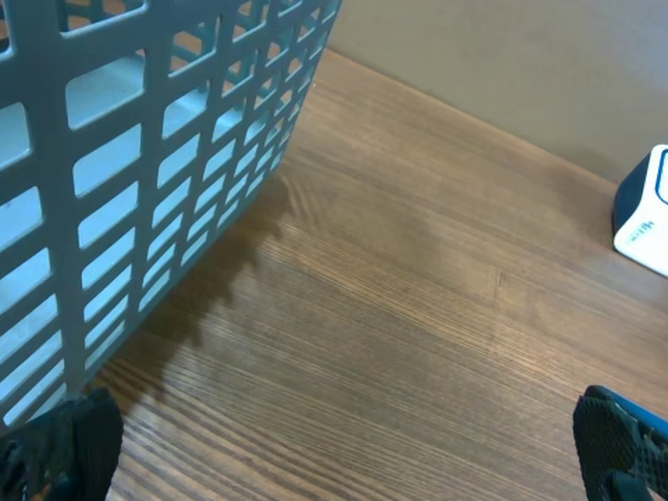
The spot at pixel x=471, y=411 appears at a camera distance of 0.301 metres.
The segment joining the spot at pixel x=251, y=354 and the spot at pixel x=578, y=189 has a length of 0.468 metres.
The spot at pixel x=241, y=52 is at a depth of 0.170 metres.
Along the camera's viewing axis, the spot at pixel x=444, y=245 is 0.409 metres out.
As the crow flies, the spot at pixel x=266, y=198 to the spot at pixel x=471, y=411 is 0.231 metres.
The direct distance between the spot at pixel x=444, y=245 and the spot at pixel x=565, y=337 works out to 0.128 metres.
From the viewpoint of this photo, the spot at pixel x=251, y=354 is 0.288 metres away.
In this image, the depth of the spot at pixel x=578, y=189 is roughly 0.552 metres.
